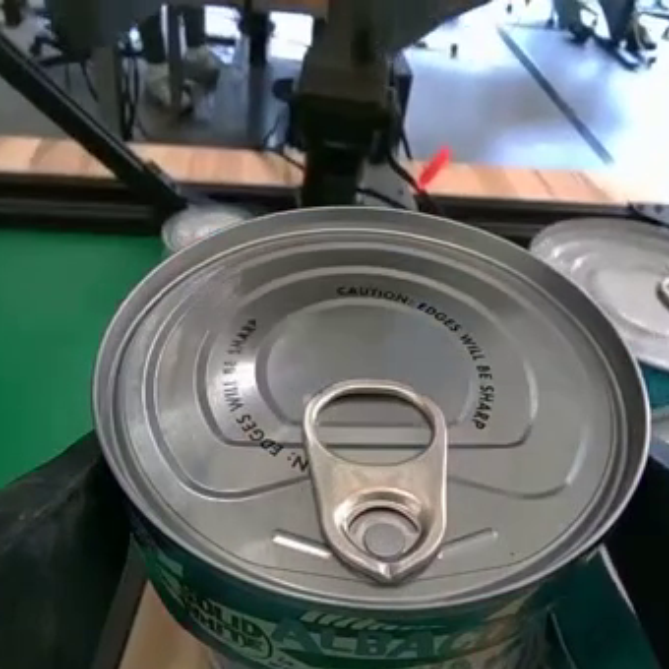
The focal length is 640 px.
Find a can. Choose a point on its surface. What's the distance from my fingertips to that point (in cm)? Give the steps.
Where the fingertips would meet: at (381, 465), depth ≈ 10.9 cm
Can: at (351, 337), depth ≈ 10.5 cm
Forward = object depth - fingertip depth = 10.5 - 10.9 = -0.4 cm
Right of the fingertips ≈ -0.5 cm
Down from the fingertips ≈ -2.2 cm
Distance = √(forward² + right² + down²) = √((-0.4)² + (-0.5)² + (-2.2)²) = 2.3 cm
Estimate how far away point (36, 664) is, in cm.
7.2
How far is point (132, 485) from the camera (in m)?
0.08
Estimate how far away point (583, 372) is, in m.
0.10
